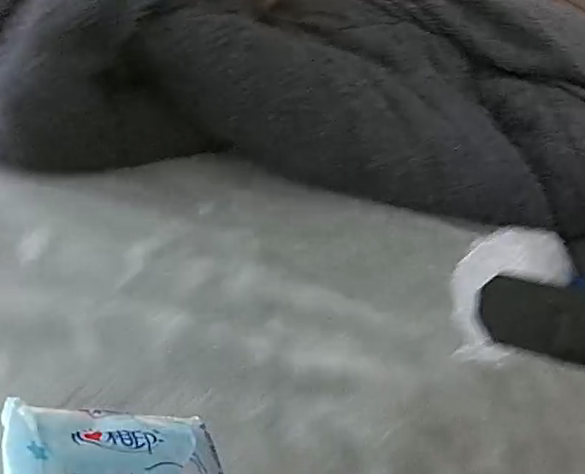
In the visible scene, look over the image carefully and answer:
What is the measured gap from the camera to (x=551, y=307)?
0.397ft

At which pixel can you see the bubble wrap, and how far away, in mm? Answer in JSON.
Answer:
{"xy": [507, 263], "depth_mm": 136}

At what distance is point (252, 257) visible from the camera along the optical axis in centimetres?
26.6

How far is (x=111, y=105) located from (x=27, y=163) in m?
0.057

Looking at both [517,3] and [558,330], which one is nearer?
[558,330]

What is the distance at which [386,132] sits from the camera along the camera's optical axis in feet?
1.163

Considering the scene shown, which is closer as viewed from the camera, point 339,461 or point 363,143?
point 339,461

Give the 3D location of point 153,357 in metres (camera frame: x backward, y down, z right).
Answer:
(-0.183, 0.044, -0.050)

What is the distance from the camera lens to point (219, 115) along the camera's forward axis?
314 mm

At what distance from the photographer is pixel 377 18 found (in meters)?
0.467

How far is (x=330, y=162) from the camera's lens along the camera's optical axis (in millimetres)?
350

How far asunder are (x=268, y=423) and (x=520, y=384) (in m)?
0.154

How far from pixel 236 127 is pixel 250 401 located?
0.628 ft

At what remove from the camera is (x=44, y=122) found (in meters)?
0.245

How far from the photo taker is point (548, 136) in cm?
43.8

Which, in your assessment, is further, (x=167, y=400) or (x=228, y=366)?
(x=228, y=366)

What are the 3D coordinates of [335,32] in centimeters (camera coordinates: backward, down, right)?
(-43.4, -17.8, 4.6)
